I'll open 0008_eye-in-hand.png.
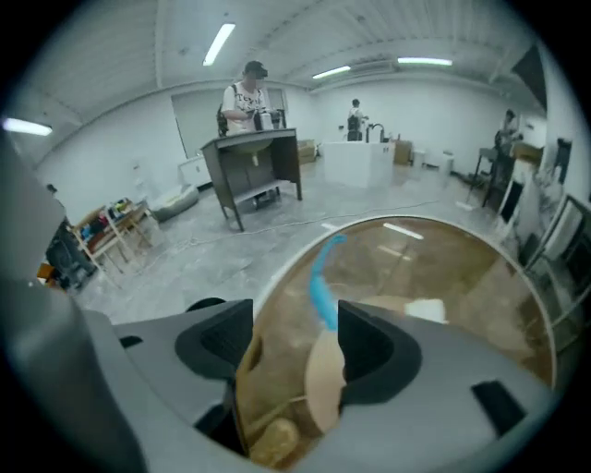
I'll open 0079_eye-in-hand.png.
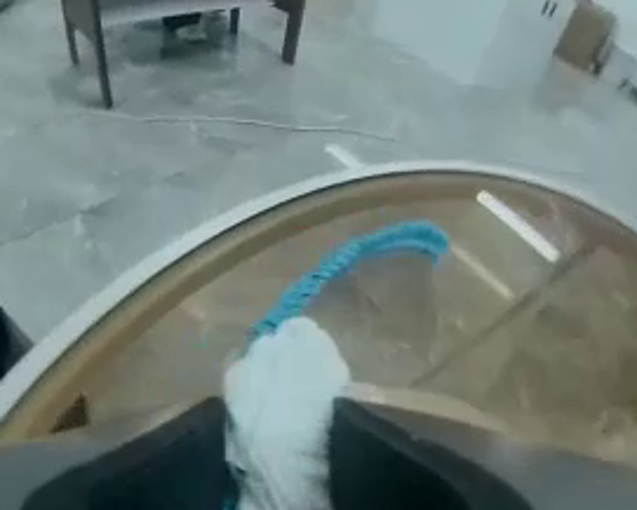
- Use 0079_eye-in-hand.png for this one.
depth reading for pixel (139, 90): 3.2 ft
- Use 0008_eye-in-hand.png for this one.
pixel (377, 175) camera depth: 5.5 ft
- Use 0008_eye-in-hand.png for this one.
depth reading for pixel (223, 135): 3.8 ft
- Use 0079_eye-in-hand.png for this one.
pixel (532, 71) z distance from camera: 6.4 ft
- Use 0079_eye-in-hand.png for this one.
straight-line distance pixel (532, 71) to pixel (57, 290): 8.6 ft
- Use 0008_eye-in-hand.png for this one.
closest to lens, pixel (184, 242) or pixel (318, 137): pixel (184, 242)
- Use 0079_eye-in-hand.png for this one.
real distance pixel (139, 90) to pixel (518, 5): 5.4 ft
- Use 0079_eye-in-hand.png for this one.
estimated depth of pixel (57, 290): 1.7 ft
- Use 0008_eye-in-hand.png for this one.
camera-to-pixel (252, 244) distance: 3.2 ft
